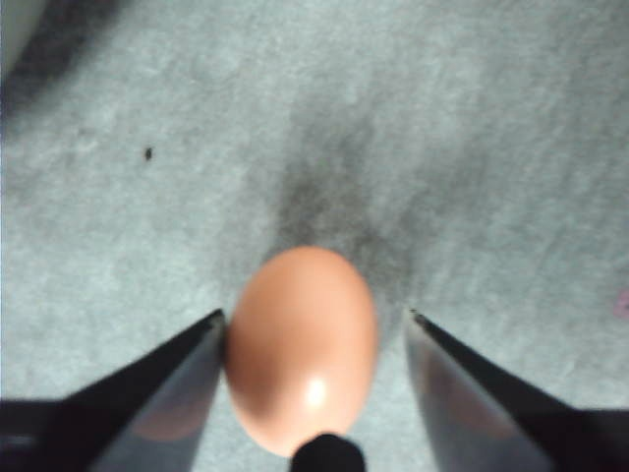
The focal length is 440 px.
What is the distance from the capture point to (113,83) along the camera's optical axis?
0.476ft

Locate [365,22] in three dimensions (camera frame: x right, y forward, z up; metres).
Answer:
(0.013, 0.135, 0.064)

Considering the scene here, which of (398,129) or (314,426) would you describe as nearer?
(314,426)

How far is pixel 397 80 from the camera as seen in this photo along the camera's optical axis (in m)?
0.136

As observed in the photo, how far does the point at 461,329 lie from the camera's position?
0.472 ft

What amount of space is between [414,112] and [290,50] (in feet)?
0.141

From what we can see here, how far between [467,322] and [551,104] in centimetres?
7.1

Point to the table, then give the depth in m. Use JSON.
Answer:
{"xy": [443, 147], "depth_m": 0.137}

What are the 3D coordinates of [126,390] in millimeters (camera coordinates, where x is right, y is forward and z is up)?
(-36, 83, -29)

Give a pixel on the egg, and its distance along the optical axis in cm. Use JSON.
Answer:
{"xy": [303, 347], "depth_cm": 11.0}

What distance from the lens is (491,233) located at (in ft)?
0.455

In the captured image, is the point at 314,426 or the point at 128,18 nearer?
the point at 314,426

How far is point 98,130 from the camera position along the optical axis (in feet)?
0.484

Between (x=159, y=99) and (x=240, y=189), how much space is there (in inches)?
1.52

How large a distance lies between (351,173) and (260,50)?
4.8cm

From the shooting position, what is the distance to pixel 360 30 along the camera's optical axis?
0.135 m

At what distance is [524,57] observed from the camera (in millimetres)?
131

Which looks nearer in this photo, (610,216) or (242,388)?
(242,388)

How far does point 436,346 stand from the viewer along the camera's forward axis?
0.108 m
